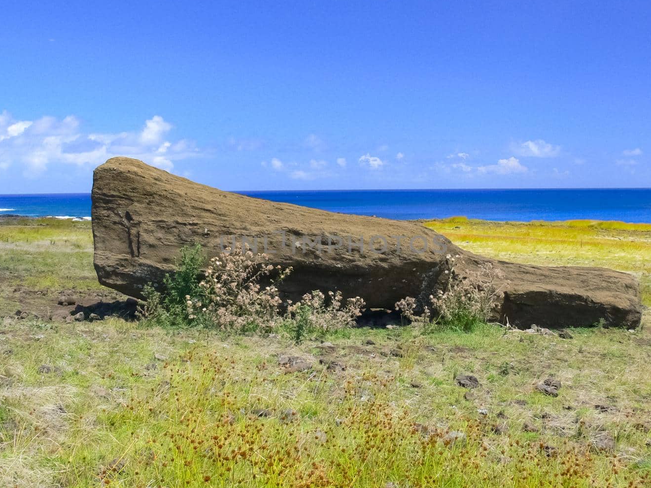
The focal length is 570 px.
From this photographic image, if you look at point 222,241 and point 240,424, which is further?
point 222,241

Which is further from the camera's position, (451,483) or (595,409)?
(595,409)

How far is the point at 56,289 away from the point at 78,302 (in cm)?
172

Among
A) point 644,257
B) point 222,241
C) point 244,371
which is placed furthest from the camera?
point 644,257

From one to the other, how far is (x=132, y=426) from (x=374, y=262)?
647cm

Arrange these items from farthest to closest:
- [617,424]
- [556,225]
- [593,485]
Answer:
[556,225]
[617,424]
[593,485]

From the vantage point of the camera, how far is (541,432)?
5.24 meters

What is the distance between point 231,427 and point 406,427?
1.44m

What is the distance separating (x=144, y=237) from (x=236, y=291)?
2.01m

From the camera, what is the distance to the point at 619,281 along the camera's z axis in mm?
11734

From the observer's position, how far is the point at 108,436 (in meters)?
4.47

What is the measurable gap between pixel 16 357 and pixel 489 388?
5.41m

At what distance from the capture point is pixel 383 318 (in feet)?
38.1

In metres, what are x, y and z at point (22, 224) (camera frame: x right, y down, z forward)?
(-25.64, -1.66, 48.37)

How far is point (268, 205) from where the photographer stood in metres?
11.5

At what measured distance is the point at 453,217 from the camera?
66018 mm

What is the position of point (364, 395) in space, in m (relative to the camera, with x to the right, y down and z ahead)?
(0.41, 1.57, 5.90)

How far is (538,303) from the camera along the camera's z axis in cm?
1162

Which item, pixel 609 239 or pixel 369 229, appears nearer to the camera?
pixel 369 229

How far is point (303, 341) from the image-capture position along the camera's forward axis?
890 centimetres

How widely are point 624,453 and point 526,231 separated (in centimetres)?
4741

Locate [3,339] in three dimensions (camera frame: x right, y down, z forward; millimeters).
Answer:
(-4175, 1240, 7414)

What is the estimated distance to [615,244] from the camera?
3381cm
